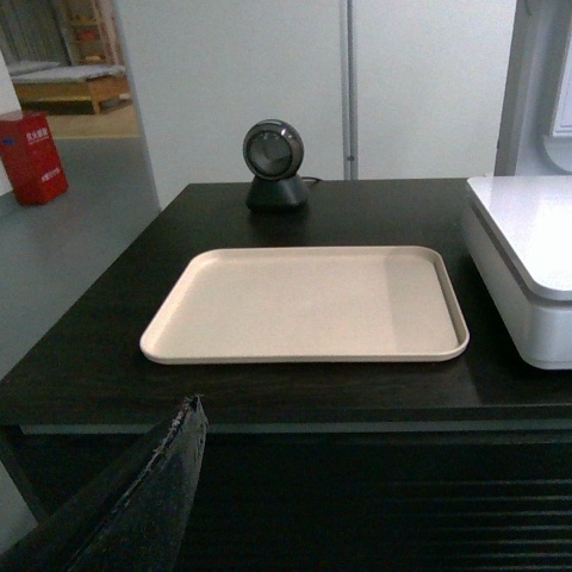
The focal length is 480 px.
Operator: What width must the gripper clear to close on the round black barcode scanner?
Robot: Somewhere near 3.2 inches.
Operator: Compute the depth of the round black barcode scanner in camera coordinates.
Robot: Its depth is about 28.4 inches.
Operator: Work out how far the beige tray is from the camera's viewpoint.
Robot: The camera is 20.0 inches from the beige tray.
Operator: Need to know how long the round black barcode scanner is before moving on.
Robot: It's 5.2 inches long.
